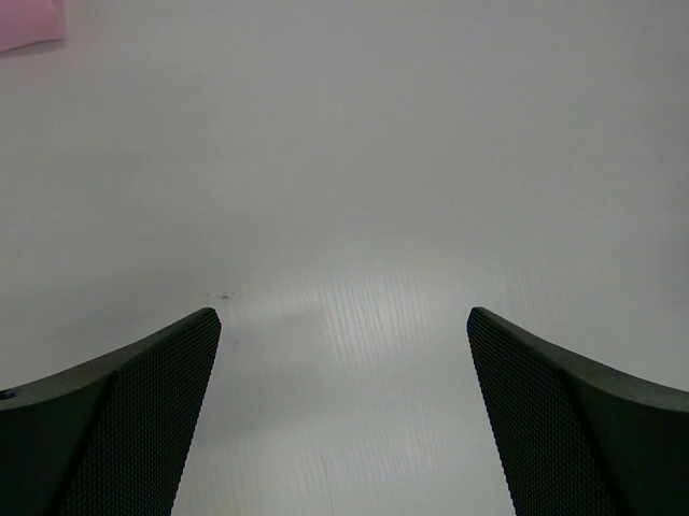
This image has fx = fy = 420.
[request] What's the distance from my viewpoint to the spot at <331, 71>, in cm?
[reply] Approx. 32.8 centimetres
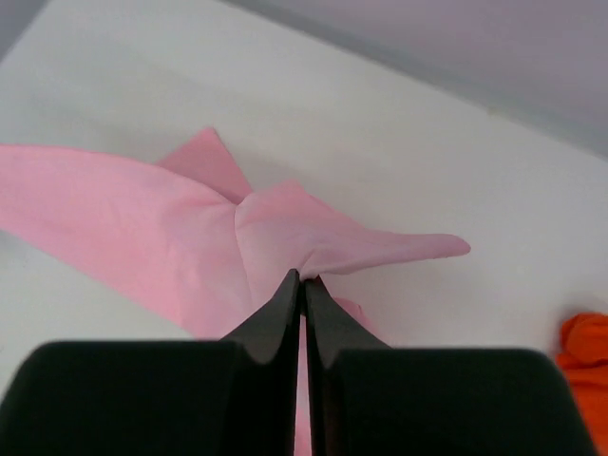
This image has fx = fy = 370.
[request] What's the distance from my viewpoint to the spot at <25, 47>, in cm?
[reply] Approx. 61.4 centimetres
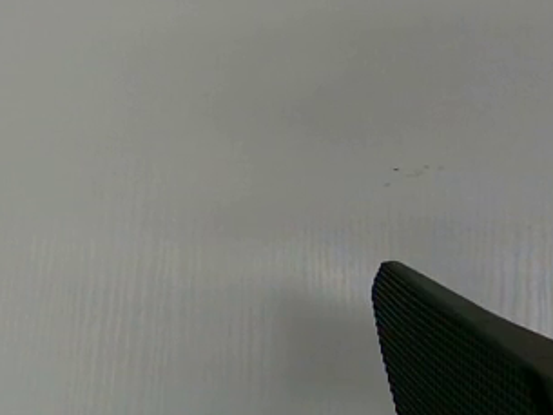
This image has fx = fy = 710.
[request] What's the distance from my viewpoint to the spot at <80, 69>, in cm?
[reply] Approx. 35.3 centimetres
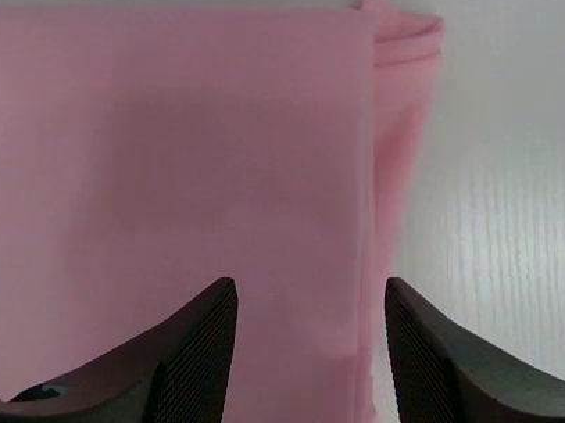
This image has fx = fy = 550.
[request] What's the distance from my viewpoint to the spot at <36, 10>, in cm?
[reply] Approx. 19.3 centimetres
